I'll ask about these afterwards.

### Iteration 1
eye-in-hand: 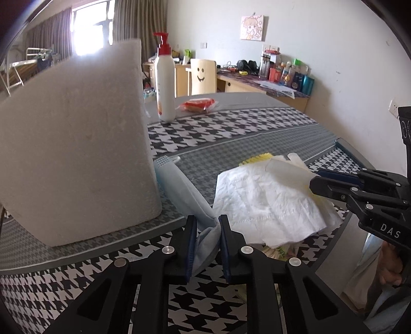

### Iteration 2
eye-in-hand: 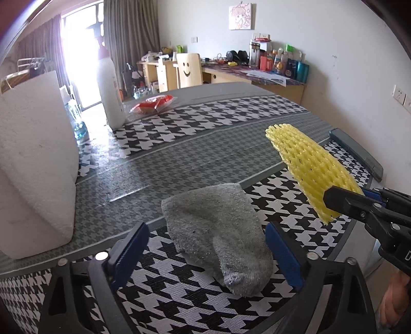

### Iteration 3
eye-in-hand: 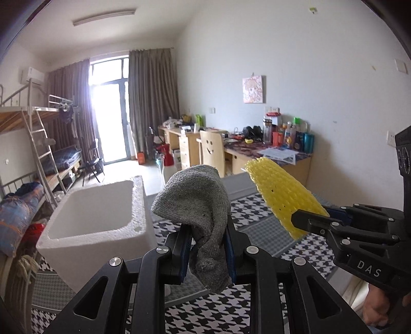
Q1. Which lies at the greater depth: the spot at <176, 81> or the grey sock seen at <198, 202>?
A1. The spot at <176, 81> is more distant.

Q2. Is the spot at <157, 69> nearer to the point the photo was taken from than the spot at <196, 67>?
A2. nope

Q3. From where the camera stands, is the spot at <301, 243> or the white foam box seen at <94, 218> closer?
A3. The white foam box seen at <94, 218> is in front.

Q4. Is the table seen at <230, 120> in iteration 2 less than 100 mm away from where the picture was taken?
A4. nope

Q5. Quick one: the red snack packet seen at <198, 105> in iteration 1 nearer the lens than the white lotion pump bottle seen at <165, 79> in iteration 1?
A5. nope

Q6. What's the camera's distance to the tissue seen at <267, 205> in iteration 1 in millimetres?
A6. I'd estimate 126 mm.

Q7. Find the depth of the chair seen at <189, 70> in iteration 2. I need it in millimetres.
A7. Close to 912 mm.

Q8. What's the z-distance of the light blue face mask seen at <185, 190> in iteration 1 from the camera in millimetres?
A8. About 128 mm.

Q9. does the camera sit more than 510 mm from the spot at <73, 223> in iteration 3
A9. nope

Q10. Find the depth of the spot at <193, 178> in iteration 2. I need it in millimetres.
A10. Its depth is about 176 mm.

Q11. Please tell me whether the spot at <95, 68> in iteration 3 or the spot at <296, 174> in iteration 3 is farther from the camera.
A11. The spot at <95, 68> in iteration 3, by depth.

